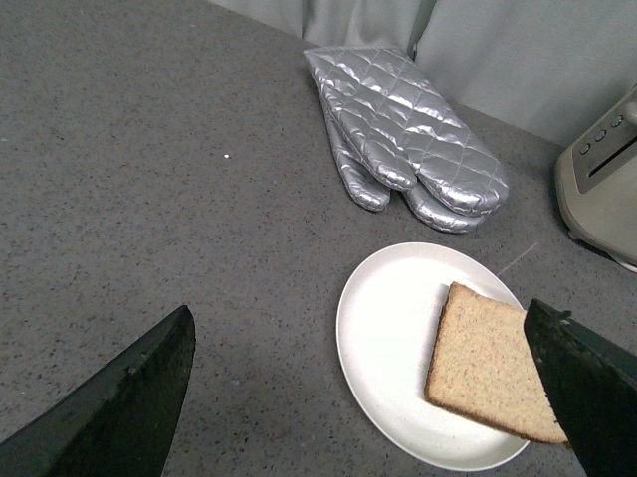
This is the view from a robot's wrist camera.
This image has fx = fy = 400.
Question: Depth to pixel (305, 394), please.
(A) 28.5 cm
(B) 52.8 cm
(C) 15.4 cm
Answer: (A)

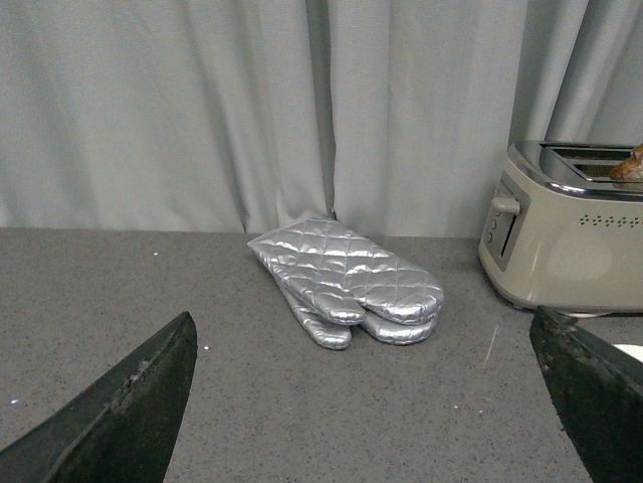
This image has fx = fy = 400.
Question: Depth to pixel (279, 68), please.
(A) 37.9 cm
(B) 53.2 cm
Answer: (B)

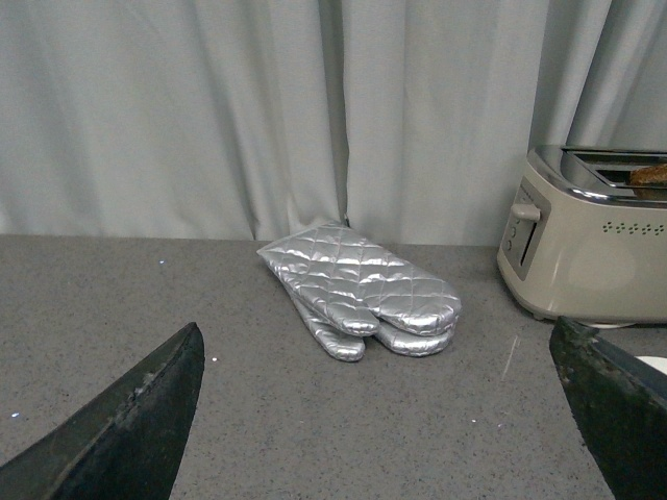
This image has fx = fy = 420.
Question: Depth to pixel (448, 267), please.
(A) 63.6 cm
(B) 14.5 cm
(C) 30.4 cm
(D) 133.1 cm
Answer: (A)

